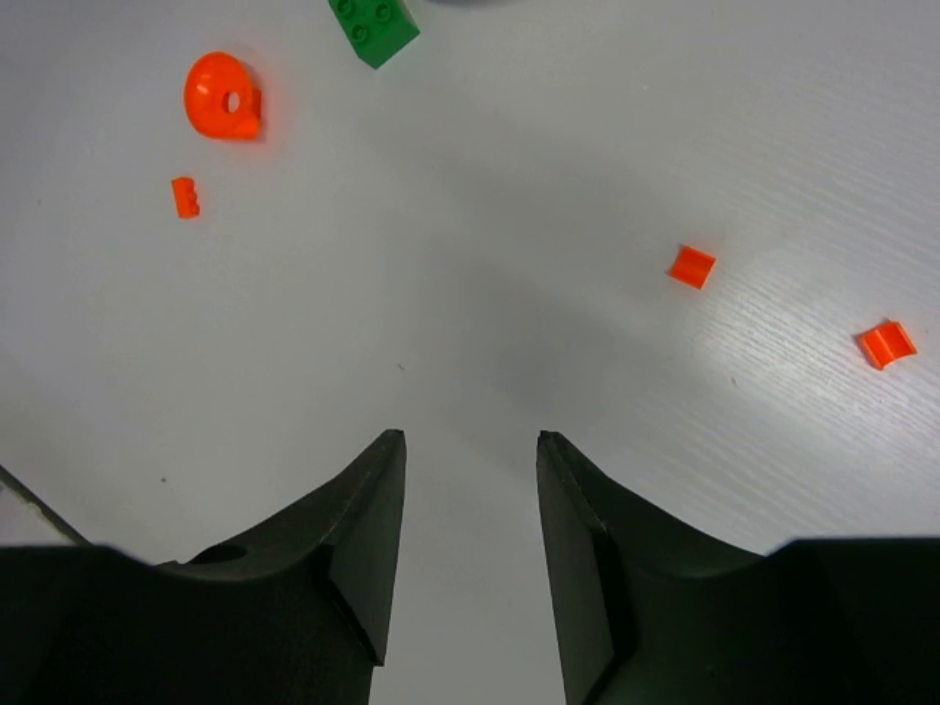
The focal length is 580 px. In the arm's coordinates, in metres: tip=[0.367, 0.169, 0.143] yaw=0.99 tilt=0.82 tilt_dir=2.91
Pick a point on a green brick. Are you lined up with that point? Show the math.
Green brick: pixel (379, 28)
Spot straight below the gripper: (576, 372)
Gap right in the picture ≈ -0.098 m
Gap up in the picture ≈ 0.175 m
Picture right, in the arm's axes = (cos(yaw), sin(yaw)) = (cos(0.99), sin(0.99)) = (0.549, 0.836)
Picture up, in the arm's axes = (-sin(yaw), cos(yaw)) = (-0.836, 0.549)
Move = gap right × picture right + gap up × picture up = -0.098 × (0.549, 0.836) + 0.175 × (-0.836, 0.549) = (-0.200, 0.014) m
New position = tip + move = (0.367, 0.169) + (-0.200, 0.014) = (0.167, 0.183) m
Length of the move = √((-0.200)² + 0.014²) = 0.200 m
Lined up (within 0.02 m)? 0.200 ≥ 0.02, so no
